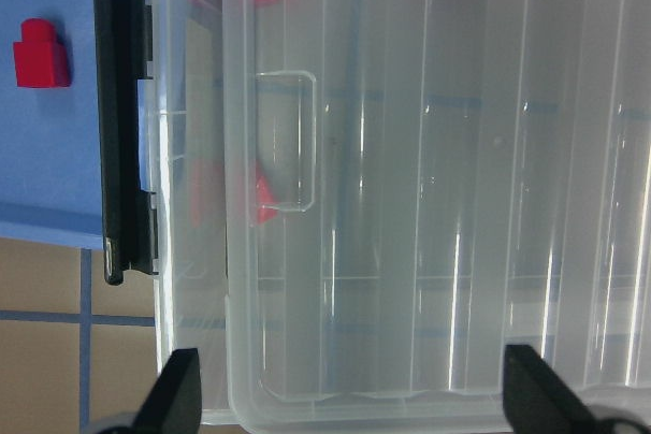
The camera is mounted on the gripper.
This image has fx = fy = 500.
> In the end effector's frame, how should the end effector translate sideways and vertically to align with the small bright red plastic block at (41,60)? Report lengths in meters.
0.24 meters to the left / 0.13 meters up.
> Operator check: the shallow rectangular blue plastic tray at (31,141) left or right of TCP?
Left.
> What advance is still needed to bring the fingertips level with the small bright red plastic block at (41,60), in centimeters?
27 centimeters.
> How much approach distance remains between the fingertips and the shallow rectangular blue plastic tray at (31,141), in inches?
12 inches.
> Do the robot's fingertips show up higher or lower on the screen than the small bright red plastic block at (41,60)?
Lower.
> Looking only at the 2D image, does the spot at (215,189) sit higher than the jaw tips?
Yes.
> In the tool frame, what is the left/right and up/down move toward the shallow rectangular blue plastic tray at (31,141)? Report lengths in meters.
0.27 meters to the left / 0.06 meters up.
